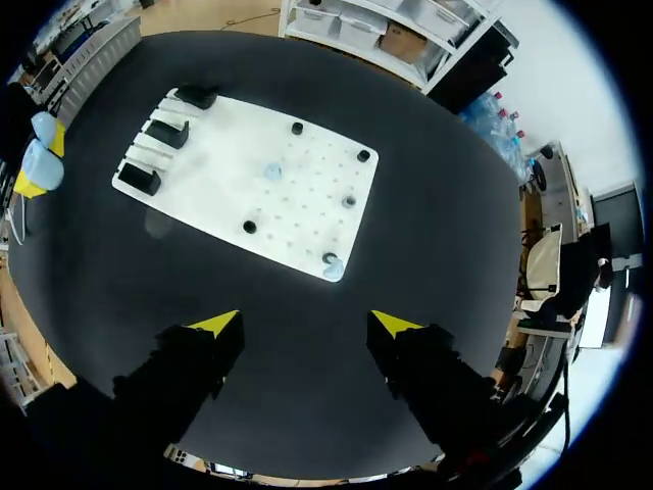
Which one is closer up, the spot at (322, 362) or the spot at (467, 96)?
a) the spot at (322, 362)
b) the spot at (467, 96)
=> a) the spot at (322, 362)
From where this photo was taken, how far away is the white pegboard near (215, 153)?
a) 14 cm
b) 29 cm
c) 20 cm
d) 10 cm
=> c) 20 cm
Tell me if the spot at (168, 336) is farther away than the spot at (248, 222).
a) No
b) Yes
=> a) No
Give me the direct distance from the spot at (467, 96) to the white pegboard near (215, 153).
a) 299 cm
b) 108 cm
c) 180 cm
=> c) 180 cm
Estimate the distance from the camera to the spot at (243, 255).
a) 43 cm
b) 20 cm
c) 94 cm
d) 9 cm
=> b) 20 cm
